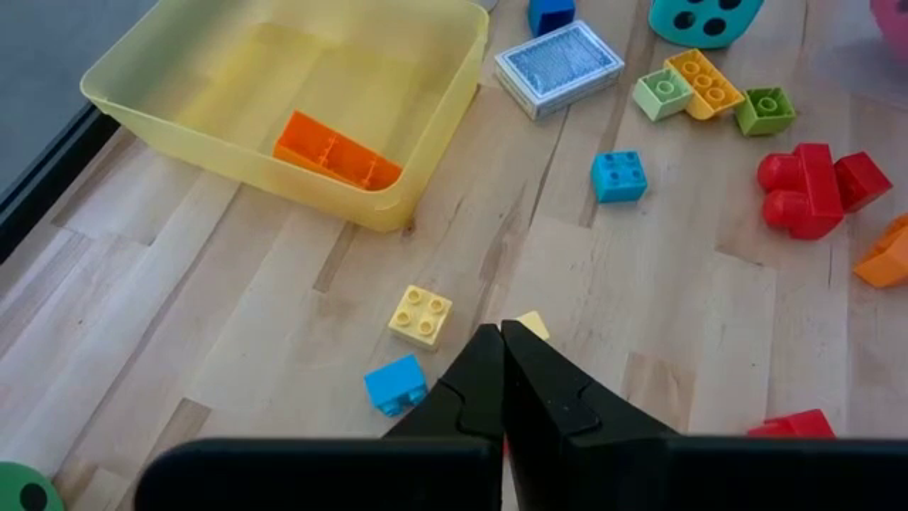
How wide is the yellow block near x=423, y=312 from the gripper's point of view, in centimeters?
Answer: 3.1 centimeters
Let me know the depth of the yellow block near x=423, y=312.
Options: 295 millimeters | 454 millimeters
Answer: 295 millimeters
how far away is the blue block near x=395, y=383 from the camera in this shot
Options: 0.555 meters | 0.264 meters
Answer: 0.264 meters
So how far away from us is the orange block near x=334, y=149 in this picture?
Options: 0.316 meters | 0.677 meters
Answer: 0.316 meters
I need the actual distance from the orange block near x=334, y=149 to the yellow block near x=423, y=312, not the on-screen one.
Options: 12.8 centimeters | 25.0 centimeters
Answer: 12.8 centimeters
